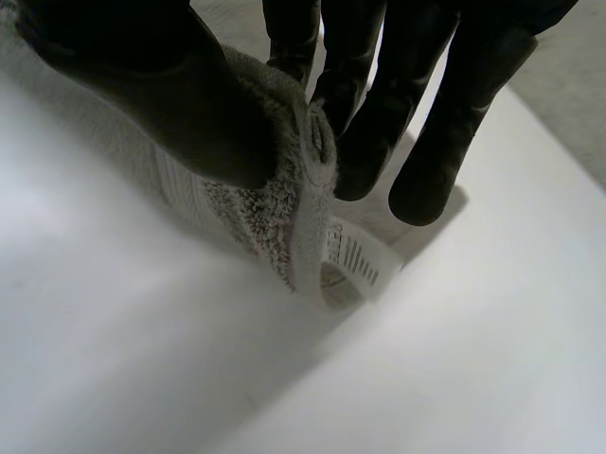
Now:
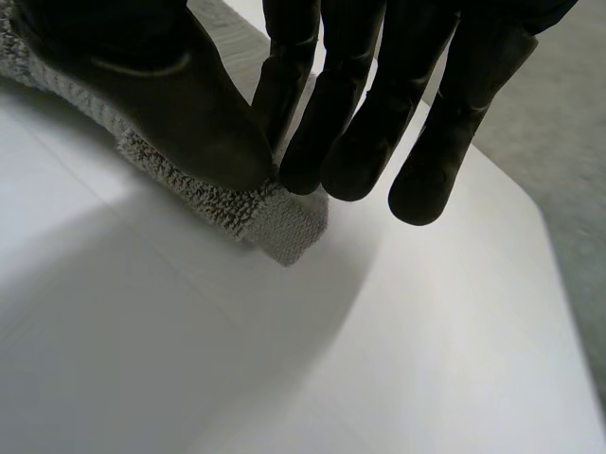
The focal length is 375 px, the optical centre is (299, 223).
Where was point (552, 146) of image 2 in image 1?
out of view
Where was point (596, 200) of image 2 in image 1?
out of view
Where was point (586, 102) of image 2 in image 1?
out of view
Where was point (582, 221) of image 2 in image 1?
out of view
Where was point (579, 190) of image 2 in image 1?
out of view
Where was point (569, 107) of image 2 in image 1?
out of view
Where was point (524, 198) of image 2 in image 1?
out of view
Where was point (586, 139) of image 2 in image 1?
out of view
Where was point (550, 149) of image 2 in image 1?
out of view
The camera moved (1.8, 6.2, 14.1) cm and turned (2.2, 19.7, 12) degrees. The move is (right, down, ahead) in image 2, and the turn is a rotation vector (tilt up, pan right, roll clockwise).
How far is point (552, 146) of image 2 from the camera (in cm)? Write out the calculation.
Match in image 1: out of view, so can't triangulate
Estimated depth ≈ 53.2 cm
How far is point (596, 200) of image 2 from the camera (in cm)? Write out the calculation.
Match in image 1: out of view, so can't triangulate
Estimated depth ≈ 53.7 cm
